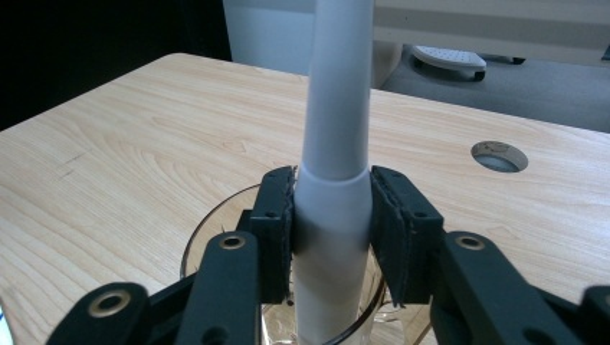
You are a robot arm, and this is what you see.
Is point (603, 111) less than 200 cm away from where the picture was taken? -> Yes.
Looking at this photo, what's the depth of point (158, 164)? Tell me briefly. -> It's roughly 32.6 cm from the lens.
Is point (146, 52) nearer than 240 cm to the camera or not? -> Yes.
